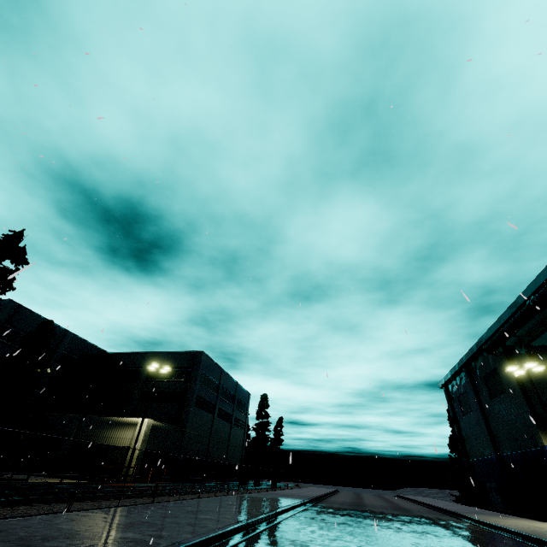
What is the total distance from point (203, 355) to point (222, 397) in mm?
10889

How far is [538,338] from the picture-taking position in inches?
942

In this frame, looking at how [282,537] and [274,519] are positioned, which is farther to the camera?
[274,519]

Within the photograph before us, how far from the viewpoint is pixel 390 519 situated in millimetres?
16984

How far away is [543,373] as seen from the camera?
23547 millimetres

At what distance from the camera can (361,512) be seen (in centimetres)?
1959

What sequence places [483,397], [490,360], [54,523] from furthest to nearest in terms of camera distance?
[483,397] > [490,360] > [54,523]

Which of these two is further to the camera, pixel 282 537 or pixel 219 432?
pixel 219 432

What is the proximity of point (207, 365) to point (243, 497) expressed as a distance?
867 inches

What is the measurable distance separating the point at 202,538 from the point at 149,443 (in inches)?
996

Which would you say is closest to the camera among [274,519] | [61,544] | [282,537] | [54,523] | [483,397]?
[61,544]

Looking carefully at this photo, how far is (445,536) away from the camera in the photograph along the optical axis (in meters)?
12.4

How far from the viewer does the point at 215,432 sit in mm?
41938

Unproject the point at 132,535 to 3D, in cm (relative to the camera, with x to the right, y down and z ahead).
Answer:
(-350, 651, 680)

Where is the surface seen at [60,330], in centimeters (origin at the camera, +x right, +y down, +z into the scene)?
(-2785, 742, 3572)

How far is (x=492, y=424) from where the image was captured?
32.1 m

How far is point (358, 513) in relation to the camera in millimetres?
18859

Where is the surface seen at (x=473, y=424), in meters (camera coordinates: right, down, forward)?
(26.95, 20.37, 36.94)

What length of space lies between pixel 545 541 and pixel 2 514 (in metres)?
20.0

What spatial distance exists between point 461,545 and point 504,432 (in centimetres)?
2723

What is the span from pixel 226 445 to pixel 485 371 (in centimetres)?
3936

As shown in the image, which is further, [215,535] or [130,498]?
[130,498]

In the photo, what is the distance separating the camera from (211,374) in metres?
42.0
